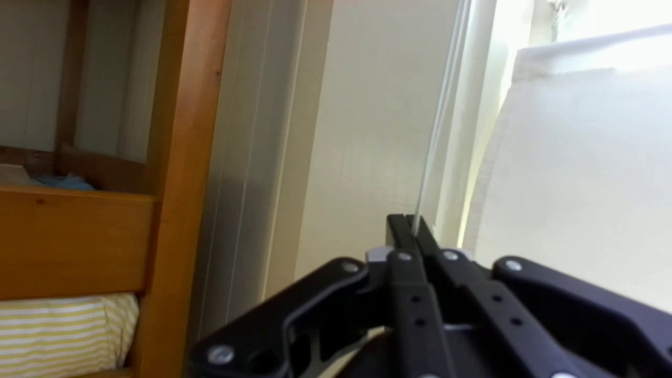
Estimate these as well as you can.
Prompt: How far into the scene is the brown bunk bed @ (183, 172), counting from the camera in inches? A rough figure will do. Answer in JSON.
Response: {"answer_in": 15}

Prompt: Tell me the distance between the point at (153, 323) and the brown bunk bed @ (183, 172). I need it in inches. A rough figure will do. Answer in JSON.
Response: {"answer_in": 6}

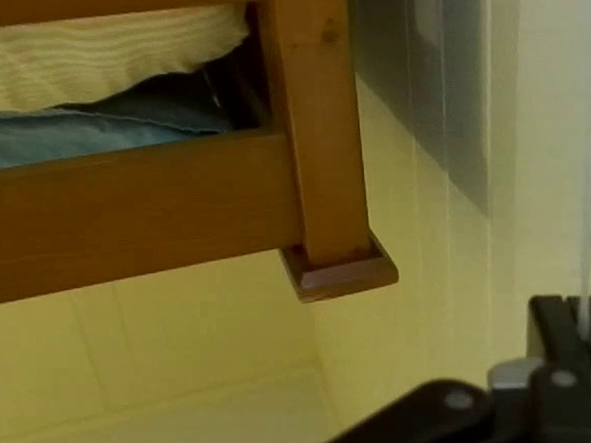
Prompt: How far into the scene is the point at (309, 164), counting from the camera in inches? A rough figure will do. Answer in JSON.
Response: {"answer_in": 17}

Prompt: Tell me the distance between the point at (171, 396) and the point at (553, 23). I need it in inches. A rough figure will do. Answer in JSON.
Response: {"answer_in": 62}

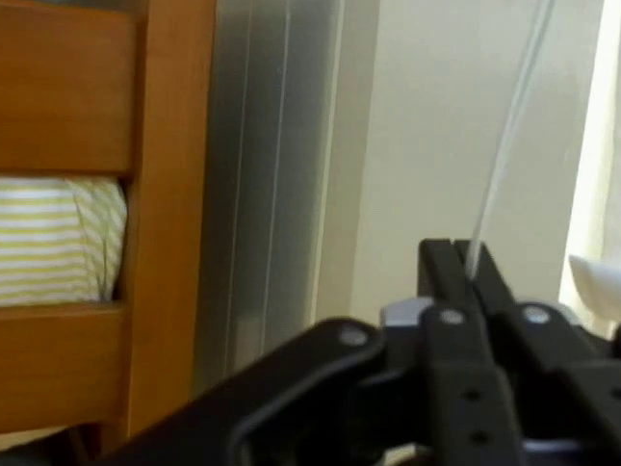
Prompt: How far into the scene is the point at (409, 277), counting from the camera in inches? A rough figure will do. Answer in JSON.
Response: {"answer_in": 14}

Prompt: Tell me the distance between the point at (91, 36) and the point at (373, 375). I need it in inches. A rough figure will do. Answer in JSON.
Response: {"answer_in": 13}

